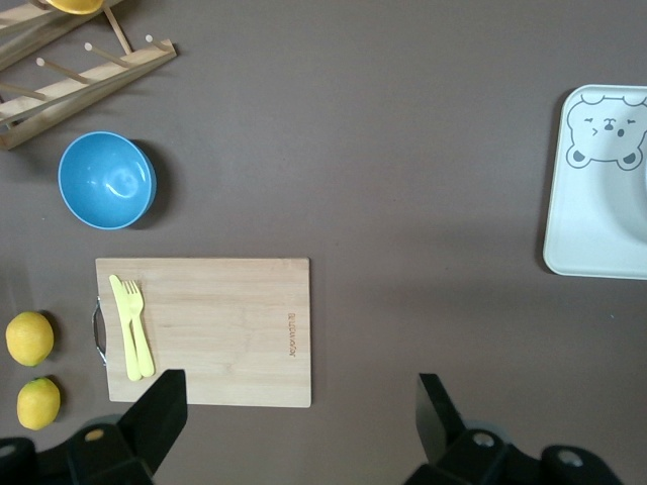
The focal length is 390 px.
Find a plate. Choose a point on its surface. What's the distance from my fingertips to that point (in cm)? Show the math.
Where the fingertips would meet: pixel (302, 394), depth ≈ 16.4 cm
Plate: pixel (596, 227), depth ≈ 56.2 cm
Forward = object depth − fingertip depth = 56.2 − 16.4 = 39.8 cm
Right of the fingertips ≈ 40.1 cm
Down from the fingertips ≈ -9.0 cm
Distance = √(forward² + right² + down²) = √(39.8² + 40.1² + (-9.0)²) = 57.2 cm
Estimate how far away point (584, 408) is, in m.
0.60
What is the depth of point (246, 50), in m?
0.55
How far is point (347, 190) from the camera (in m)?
0.58
